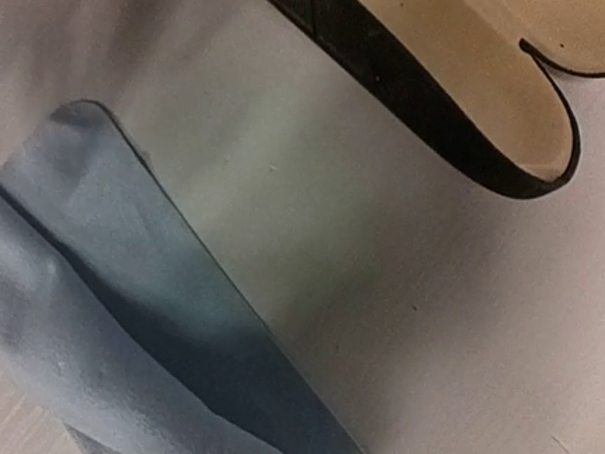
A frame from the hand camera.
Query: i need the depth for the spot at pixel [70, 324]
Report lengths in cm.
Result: about 11.5 centimeters
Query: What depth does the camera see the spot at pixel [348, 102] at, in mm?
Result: about 121 millimeters
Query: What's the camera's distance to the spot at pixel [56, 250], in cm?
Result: about 12.0 centimeters
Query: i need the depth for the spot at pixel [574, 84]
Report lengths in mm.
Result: about 120 millimeters
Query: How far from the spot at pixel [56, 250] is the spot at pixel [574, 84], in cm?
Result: about 15.3 centimeters
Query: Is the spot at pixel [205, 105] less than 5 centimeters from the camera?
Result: no
